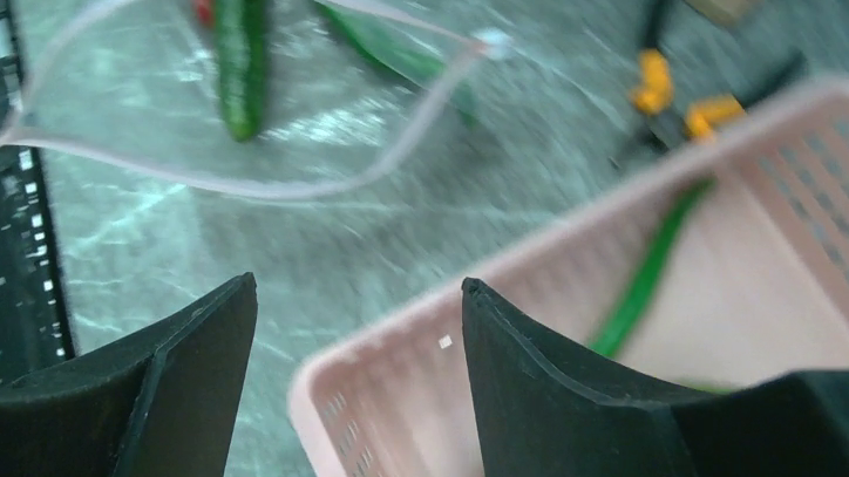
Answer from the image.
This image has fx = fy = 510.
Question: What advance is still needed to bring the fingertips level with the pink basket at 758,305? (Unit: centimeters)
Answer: ~7.0 centimeters

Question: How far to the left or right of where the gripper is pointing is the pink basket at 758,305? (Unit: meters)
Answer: right 0.224 meters

